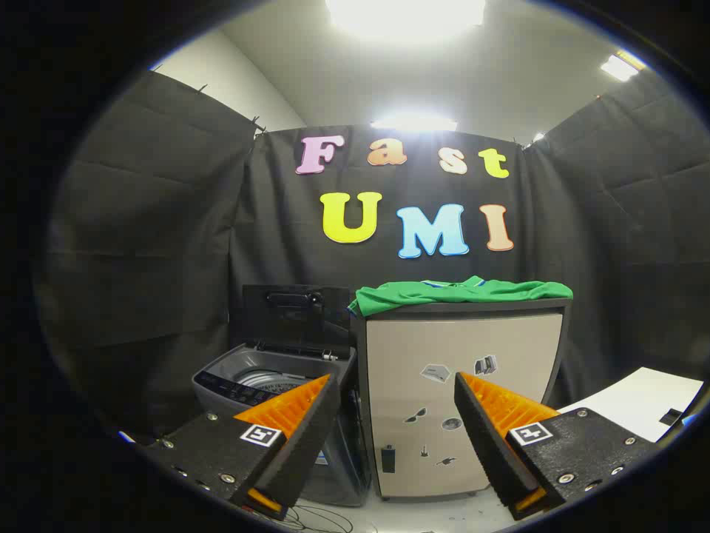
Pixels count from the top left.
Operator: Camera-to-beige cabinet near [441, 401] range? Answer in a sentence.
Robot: The depth at the beige cabinet near [441, 401] is 0.357 meters.
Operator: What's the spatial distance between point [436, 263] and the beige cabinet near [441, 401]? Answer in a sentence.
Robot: The 3D distance between point [436, 263] and the beige cabinet near [441, 401] comes to 0.892 meters.
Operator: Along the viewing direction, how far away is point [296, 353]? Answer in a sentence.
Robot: Seen from the camera, point [296, 353] lies at a depth of 0.698 meters.
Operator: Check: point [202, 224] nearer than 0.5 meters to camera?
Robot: nope
